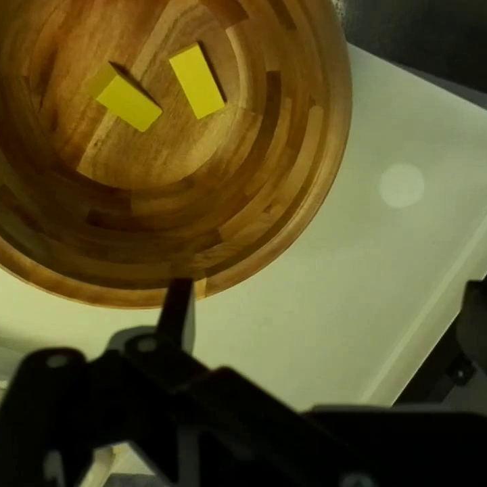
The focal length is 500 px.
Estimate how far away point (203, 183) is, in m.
0.492
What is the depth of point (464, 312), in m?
0.159
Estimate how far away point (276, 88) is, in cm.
43.6
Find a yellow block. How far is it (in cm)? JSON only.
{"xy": [116, 93], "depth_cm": 42.8}
